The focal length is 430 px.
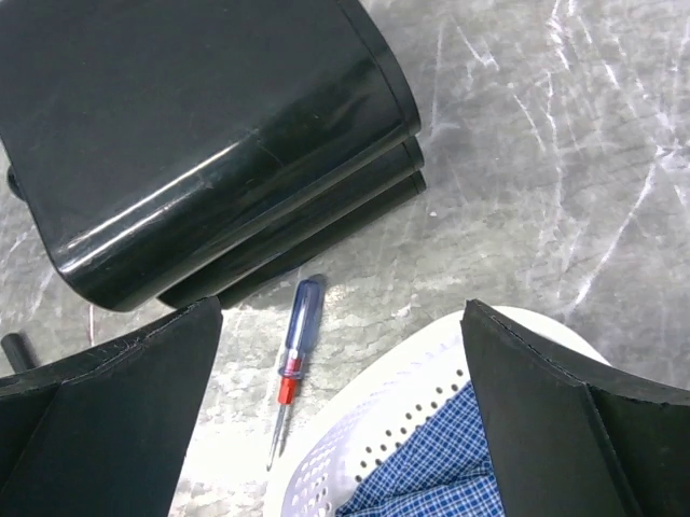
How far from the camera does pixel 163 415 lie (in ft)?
0.353

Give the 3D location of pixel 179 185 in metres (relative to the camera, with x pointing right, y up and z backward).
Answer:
(-0.080, 0.032, -0.194)

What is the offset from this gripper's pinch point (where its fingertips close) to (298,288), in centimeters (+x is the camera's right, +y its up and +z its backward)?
(-4.1, -0.8, -20.9)

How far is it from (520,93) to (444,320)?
216 millimetres

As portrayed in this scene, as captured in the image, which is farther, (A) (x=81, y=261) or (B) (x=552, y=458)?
(A) (x=81, y=261)

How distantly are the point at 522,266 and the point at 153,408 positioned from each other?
0.979ft

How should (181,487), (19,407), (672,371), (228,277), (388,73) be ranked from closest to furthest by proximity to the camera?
(19,407), (388,73), (228,277), (672,371), (181,487)

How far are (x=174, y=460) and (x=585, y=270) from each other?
12.45 inches

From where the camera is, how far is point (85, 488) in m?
0.078

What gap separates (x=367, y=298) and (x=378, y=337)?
0.033 m

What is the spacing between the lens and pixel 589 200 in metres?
0.332

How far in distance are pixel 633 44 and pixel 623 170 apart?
0.106 metres

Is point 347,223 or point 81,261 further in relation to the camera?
point 347,223

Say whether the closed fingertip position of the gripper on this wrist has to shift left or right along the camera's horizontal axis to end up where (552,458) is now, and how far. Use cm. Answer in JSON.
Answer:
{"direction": "right", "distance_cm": 4.4}

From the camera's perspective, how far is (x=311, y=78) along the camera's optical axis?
0.612 feet

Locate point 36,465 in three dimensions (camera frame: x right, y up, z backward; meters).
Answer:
(-0.050, -0.033, -0.066)

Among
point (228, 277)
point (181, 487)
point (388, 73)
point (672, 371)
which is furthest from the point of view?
point (181, 487)

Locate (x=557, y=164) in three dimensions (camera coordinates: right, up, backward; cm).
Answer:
(16.5, 7.4, -34.0)

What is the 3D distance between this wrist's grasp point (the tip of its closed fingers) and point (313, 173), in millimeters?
87

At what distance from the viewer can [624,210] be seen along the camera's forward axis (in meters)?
0.327

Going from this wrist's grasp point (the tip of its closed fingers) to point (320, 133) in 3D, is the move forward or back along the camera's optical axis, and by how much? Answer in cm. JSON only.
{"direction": "forward", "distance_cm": 4.8}

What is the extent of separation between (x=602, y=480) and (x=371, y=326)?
0.289 metres

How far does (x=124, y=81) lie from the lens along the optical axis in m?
0.204

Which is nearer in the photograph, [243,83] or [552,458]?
[552,458]

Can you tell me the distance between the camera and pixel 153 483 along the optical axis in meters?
0.103

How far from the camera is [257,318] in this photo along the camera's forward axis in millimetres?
373

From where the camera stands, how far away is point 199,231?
0.683 feet
